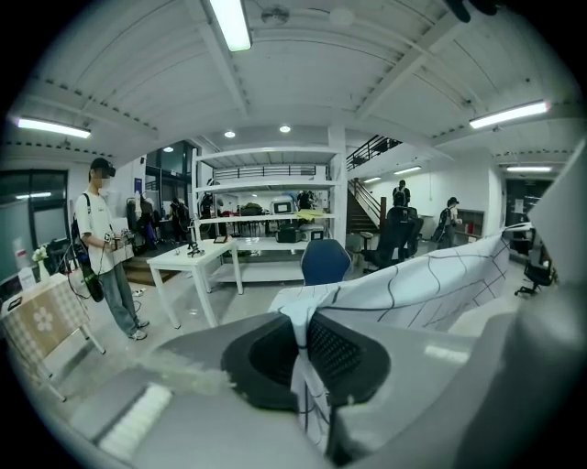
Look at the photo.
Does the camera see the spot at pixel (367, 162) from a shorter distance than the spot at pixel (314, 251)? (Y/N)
N

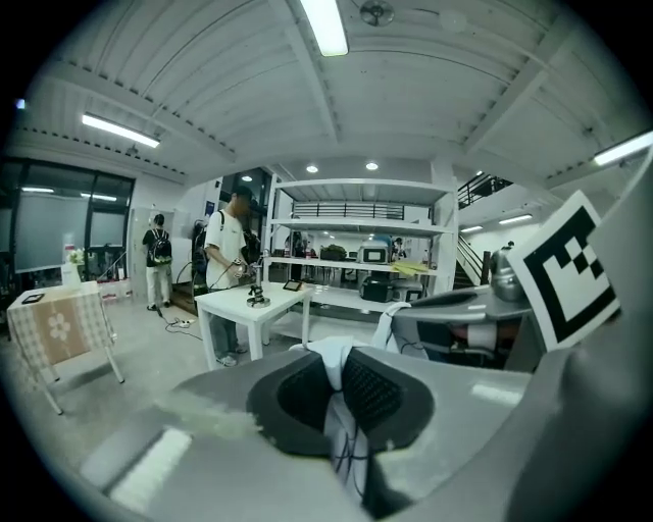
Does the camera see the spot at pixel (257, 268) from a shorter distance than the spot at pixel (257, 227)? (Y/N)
Y

